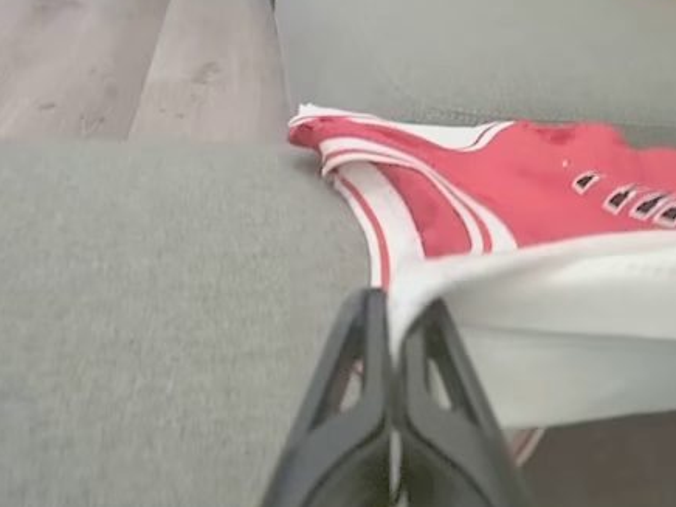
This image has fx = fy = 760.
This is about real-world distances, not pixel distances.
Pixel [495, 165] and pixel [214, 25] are 165.1 cm apart.
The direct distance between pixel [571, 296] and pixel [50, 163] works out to 31.7 cm.
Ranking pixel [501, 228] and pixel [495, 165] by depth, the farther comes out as pixel [495, 165].
